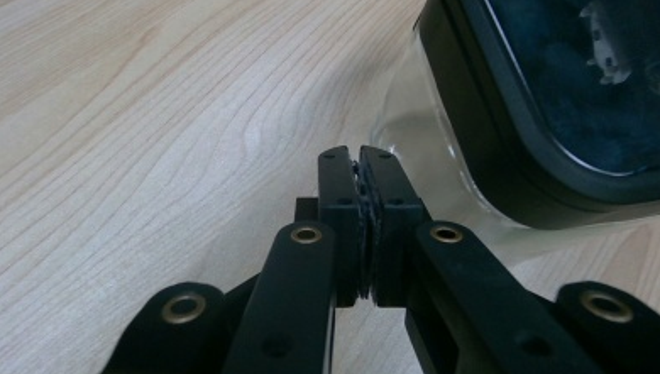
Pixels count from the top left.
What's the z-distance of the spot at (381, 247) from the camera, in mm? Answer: about 84 mm
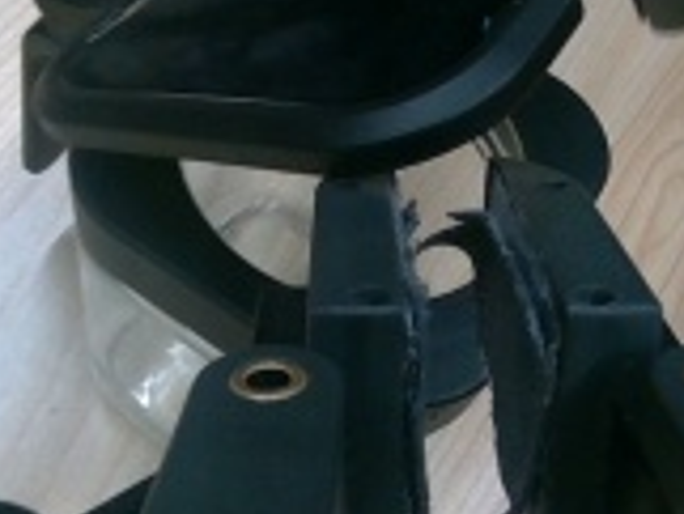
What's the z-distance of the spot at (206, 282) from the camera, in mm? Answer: about 131 mm
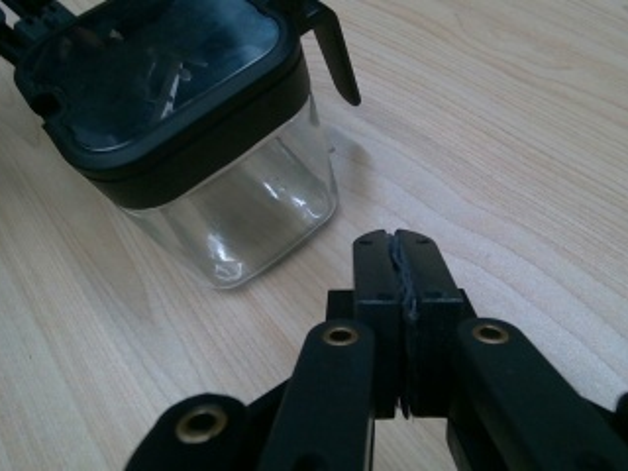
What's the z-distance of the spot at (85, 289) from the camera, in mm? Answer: about 201 mm
